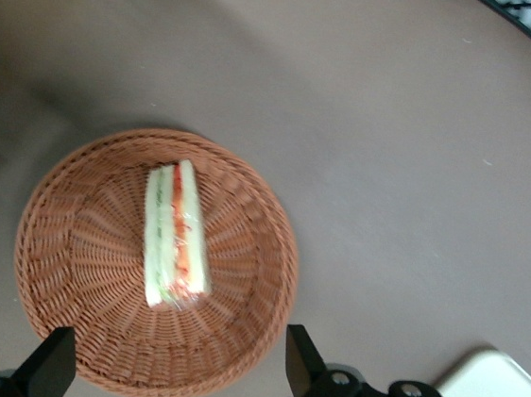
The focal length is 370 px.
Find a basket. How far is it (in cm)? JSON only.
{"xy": [59, 237], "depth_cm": 40.5}
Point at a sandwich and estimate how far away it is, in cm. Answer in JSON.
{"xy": [176, 235], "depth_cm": 32.5}
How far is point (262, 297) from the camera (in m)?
0.402
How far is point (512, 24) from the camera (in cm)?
39.4
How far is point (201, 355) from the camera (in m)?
0.417
